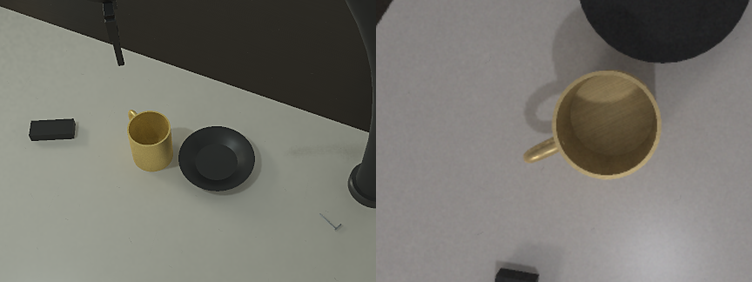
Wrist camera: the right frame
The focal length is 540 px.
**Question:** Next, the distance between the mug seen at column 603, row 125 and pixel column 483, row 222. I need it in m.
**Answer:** Close to 0.15 m.

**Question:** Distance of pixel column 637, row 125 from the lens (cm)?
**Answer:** Roughly 47 cm.

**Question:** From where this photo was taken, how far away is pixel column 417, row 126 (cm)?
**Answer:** I'd estimate 51 cm.

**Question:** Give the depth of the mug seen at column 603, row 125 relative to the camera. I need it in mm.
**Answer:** About 477 mm from the camera.

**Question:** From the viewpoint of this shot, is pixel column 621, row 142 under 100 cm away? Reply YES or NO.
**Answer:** YES

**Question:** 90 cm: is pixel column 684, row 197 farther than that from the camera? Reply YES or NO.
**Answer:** NO

